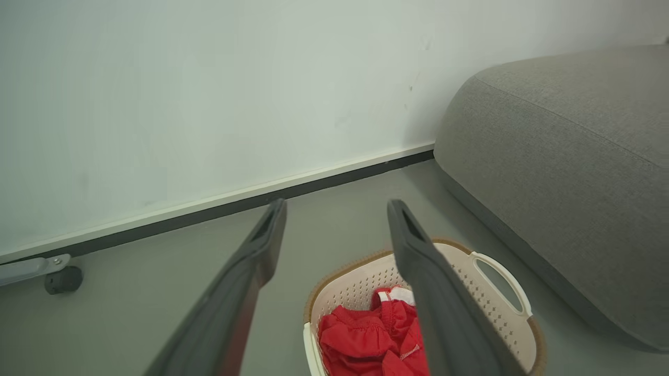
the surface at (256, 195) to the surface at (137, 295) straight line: 349 mm
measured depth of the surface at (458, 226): 655 mm
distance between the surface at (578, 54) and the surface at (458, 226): 482 mm
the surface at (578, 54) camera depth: 546 mm
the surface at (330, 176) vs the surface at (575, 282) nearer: the surface at (575, 282)
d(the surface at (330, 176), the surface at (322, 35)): 361 mm
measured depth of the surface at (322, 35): 518 mm
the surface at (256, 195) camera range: 692 mm
